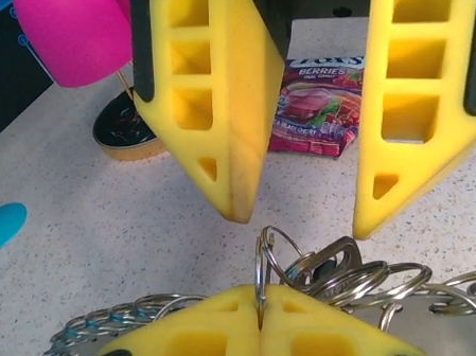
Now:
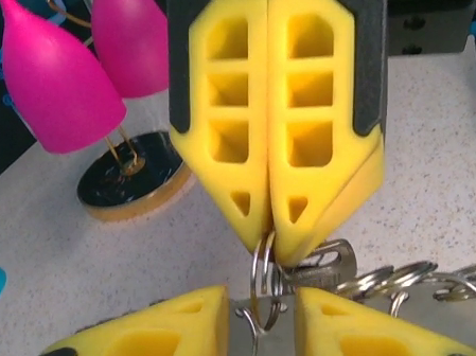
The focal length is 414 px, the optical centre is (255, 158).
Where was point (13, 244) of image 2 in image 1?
[32, 181]
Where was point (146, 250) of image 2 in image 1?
[161, 189]
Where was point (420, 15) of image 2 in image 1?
moved
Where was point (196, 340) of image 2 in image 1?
on the gripper
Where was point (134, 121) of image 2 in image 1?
hidden
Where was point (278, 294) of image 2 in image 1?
moved
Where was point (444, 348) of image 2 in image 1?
on the gripper
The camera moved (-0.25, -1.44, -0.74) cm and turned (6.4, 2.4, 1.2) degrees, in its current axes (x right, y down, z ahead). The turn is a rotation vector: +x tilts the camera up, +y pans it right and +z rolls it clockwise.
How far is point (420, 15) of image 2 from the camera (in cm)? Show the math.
Same point in image 1: it moved, so can't triangulate
Estimated depth ≈ 12.4 cm
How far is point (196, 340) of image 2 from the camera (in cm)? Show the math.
Same point in image 1: it moves with the camera, so can't triangulate
Estimated depth ≈ 6.8 cm
